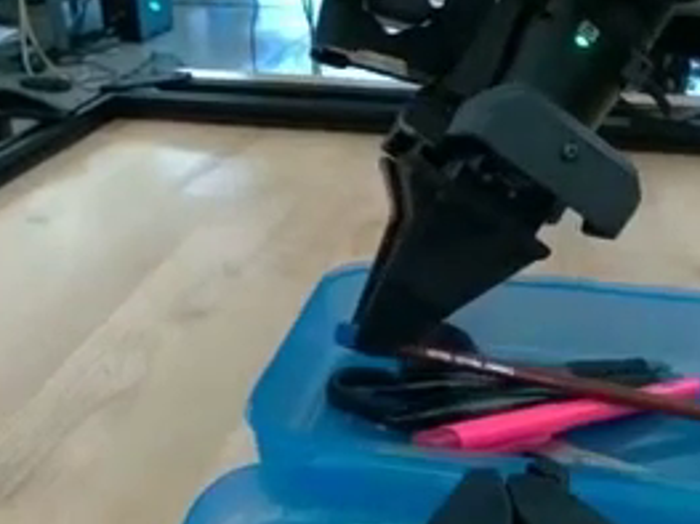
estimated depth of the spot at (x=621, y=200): 25 centimeters
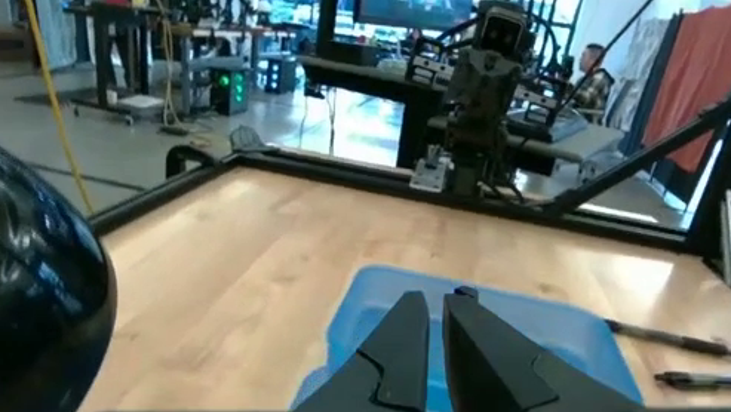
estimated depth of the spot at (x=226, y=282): 46 centimeters
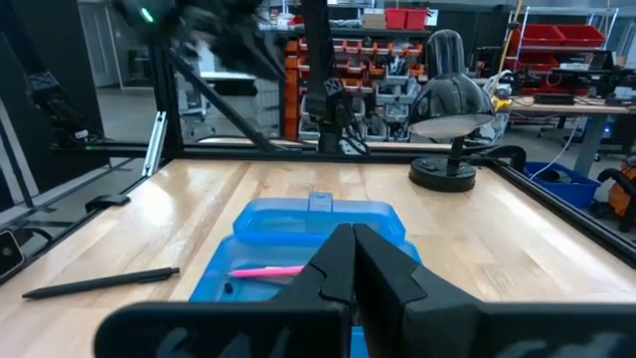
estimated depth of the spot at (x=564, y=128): 348 centimeters
